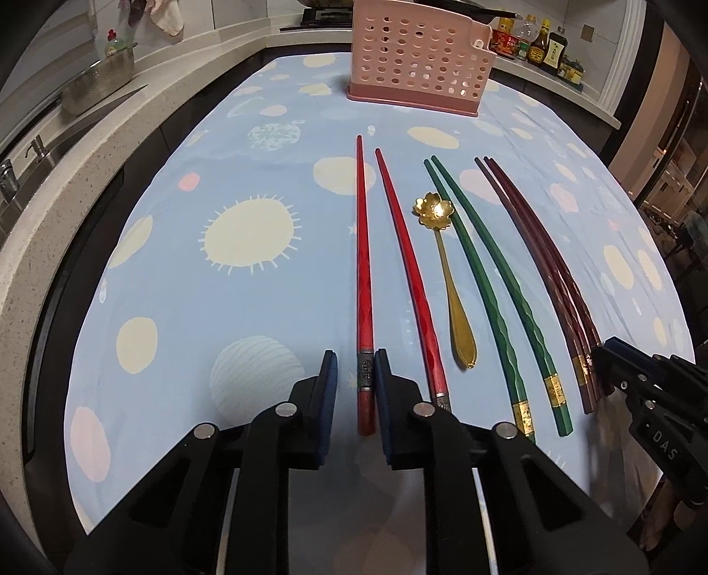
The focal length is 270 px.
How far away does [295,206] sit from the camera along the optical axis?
0.18 metres

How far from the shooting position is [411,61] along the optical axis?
235 mm

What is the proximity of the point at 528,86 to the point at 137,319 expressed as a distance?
41.03 inches

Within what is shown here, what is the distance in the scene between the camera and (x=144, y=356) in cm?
11.6

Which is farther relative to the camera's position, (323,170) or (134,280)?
(323,170)

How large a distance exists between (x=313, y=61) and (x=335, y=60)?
41 mm

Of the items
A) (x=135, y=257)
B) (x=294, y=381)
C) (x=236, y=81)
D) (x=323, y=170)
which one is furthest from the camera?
(x=236, y=81)

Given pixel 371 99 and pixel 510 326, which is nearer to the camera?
pixel 510 326

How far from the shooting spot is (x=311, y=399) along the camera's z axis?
0.09 metres

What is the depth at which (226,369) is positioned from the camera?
11.9cm

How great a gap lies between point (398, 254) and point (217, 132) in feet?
0.77

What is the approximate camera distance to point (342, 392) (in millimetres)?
118

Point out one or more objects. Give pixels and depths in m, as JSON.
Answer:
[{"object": "pink caddy", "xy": [418, 58], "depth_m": 0.229}]

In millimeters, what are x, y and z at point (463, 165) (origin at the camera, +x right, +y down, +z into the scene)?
(101, -112, 218)

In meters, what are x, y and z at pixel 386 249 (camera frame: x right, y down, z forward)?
(0.019, -0.023, 0.161)

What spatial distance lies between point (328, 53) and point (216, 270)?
0.52 m

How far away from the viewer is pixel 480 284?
0.495ft

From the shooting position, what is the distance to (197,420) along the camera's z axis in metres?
0.10
